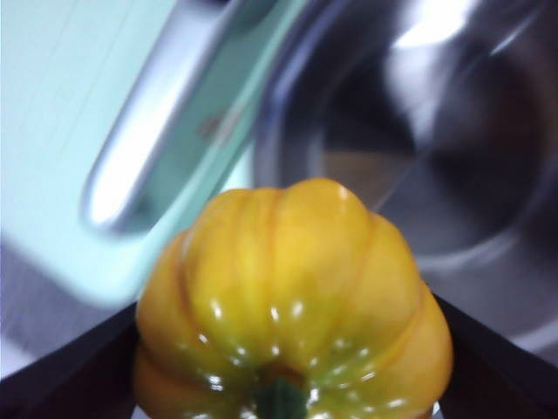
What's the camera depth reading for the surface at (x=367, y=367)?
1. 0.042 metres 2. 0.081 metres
2.

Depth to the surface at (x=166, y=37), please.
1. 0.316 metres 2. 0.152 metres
2.

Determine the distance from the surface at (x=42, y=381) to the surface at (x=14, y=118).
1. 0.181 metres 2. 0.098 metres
1.

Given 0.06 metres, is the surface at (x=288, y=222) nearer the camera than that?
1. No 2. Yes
1.

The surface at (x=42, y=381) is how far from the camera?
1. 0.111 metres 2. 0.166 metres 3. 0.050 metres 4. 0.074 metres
4.

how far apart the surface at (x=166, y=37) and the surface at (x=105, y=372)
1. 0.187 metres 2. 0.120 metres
2.

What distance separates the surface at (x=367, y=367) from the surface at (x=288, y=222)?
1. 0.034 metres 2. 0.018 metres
1.

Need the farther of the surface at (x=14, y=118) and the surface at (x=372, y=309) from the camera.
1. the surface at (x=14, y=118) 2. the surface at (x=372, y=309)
1.

